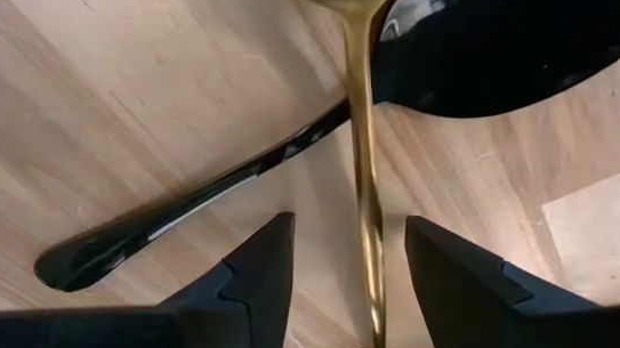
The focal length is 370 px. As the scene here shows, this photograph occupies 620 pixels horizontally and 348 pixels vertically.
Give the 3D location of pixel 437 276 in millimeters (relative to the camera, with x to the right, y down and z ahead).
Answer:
(28, 23, 81)

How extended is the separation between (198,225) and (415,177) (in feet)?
0.20

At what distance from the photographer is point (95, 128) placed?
88 mm

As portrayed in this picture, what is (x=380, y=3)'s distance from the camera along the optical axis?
71mm

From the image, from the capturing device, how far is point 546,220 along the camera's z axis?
111mm

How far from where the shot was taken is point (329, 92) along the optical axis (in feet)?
0.28

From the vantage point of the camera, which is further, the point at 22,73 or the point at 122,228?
the point at 122,228

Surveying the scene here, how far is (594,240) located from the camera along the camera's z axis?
117 millimetres

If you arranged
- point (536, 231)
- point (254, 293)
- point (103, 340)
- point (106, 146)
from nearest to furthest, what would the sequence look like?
point (103, 340) < point (254, 293) < point (106, 146) < point (536, 231)

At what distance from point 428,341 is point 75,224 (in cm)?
13.1

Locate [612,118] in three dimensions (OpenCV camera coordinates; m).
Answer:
(0.078, -0.014, 0.091)

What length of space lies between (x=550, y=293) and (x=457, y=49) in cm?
5.1

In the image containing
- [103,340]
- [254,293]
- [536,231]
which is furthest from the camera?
[536,231]

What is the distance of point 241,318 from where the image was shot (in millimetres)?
55

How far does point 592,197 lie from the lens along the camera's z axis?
106 mm

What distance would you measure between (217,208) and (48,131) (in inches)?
1.73

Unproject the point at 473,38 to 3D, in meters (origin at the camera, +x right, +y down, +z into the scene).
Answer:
(0.035, -0.029, 0.076)

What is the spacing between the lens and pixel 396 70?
0.263ft

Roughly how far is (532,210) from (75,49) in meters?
0.13

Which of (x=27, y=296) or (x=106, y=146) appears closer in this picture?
(x=106, y=146)

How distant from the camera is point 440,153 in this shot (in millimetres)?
96

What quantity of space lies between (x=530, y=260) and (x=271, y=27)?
0.11m
